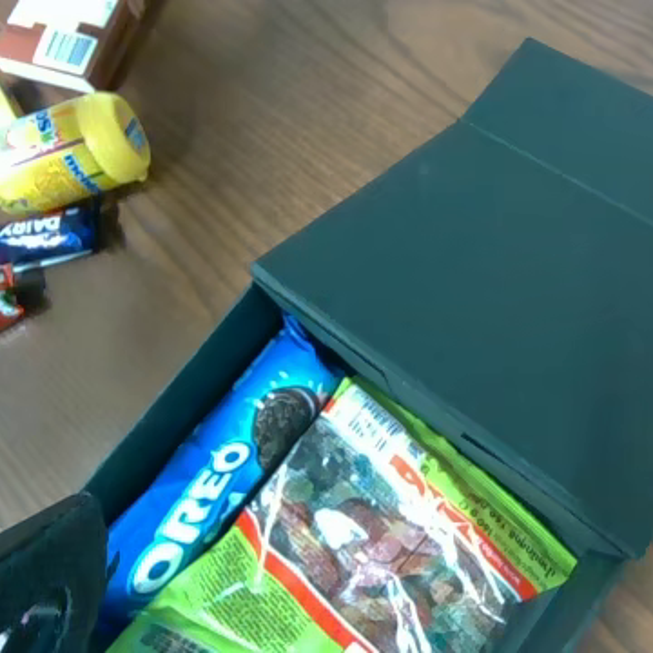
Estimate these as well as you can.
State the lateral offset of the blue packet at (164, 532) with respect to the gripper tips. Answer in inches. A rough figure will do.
Left 4 inches

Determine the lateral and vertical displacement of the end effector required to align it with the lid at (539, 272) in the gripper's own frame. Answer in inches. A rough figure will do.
Right 3 inches; down 1 inch

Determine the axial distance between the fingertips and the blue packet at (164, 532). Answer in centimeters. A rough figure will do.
Around 14 centimeters

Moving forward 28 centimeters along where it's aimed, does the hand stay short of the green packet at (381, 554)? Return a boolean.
False

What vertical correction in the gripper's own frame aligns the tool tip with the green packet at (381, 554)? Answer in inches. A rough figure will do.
Down 6 inches

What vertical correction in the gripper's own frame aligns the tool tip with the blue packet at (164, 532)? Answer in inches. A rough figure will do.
Down 5 inches

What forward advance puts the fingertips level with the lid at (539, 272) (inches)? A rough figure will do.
Around 8 inches

